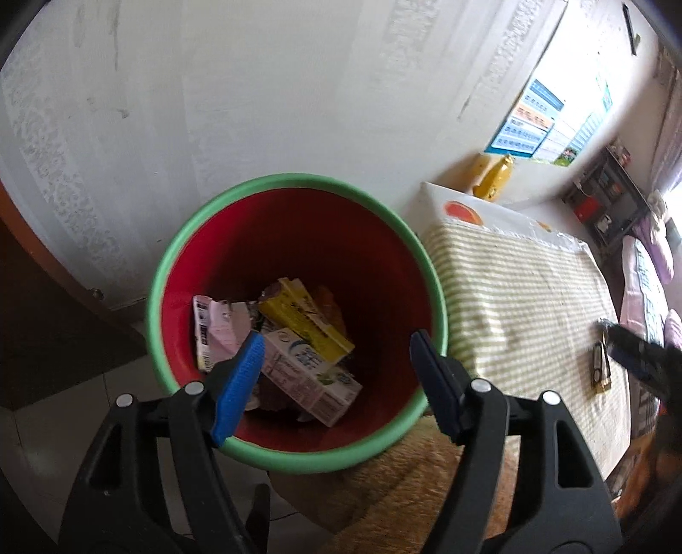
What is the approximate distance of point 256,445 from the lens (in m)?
0.125

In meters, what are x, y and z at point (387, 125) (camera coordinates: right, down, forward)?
(0.087, -0.257, 0.417)

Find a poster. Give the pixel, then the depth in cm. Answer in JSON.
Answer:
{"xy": [532, 124], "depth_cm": 57.0}

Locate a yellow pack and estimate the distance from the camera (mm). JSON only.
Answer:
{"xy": [307, 320], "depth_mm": 305}

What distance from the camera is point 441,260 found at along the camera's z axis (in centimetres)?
28.1

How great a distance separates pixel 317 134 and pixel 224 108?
0.159 meters

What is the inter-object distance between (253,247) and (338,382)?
175 mm

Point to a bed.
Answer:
(648, 272)

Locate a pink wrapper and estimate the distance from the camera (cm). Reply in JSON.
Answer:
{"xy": [212, 333], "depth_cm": 23.3}

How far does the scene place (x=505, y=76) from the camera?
37.4 centimetres

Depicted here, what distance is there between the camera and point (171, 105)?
0.744ft

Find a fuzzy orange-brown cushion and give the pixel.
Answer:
(426, 489)

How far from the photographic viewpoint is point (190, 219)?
19.6cm

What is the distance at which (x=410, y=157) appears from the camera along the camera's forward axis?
52.2 centimetres

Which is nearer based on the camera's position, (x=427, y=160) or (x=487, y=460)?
(x=487, y=460)

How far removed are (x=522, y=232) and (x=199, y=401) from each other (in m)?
0.467

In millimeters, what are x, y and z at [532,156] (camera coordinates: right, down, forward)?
(766, -446, 763)

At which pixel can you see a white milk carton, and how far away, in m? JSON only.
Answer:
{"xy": [310, 379], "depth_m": 0.233}

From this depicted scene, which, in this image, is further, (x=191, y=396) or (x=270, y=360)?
(x=270, y=360)

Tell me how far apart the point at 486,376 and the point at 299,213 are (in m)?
0.253

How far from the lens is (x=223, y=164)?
0.348 m

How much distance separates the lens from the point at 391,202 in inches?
25.58

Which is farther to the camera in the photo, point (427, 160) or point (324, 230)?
point (427, 160)
